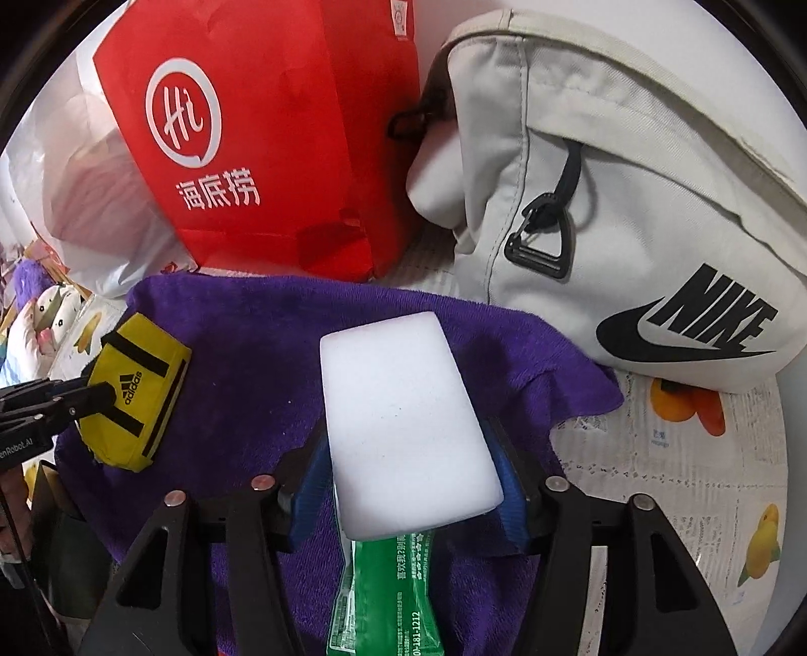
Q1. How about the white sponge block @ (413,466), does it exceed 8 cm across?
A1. no

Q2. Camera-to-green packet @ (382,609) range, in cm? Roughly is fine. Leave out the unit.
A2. 10

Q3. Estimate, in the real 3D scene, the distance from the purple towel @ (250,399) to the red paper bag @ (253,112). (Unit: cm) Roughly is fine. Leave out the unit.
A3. 17

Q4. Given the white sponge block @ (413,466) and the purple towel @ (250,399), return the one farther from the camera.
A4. purple towel

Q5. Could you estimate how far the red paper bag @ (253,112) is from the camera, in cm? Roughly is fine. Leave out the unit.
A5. 11

